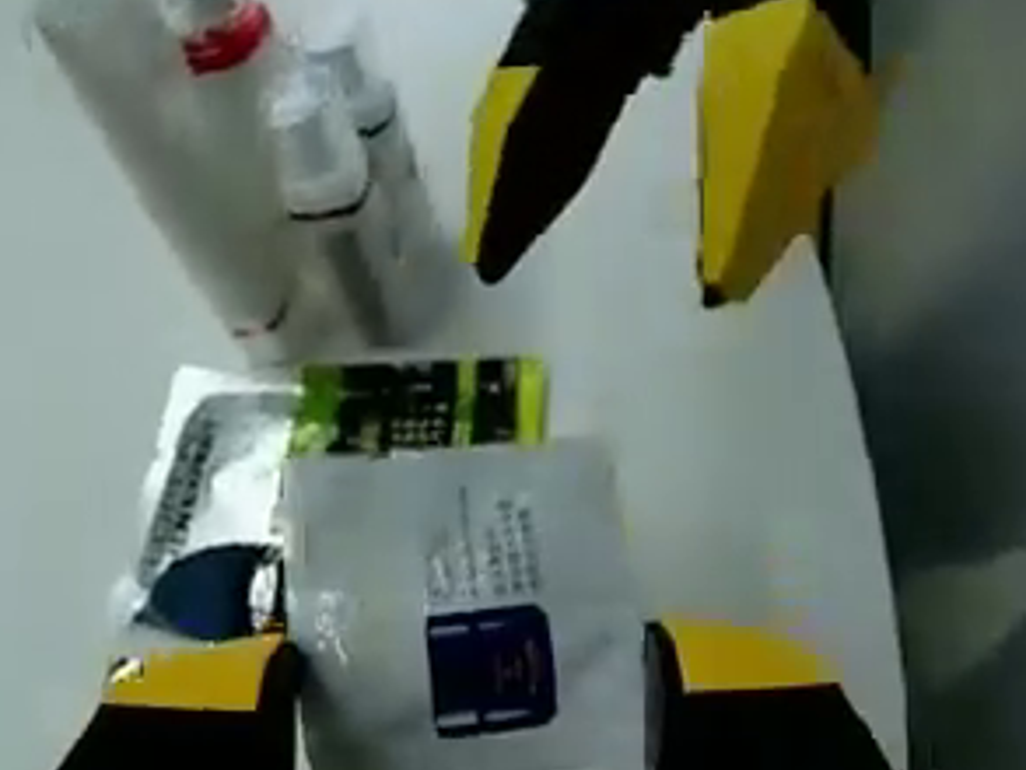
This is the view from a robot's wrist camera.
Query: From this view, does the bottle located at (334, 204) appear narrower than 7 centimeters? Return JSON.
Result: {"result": true}
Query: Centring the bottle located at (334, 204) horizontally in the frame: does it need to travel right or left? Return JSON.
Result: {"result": "right"}
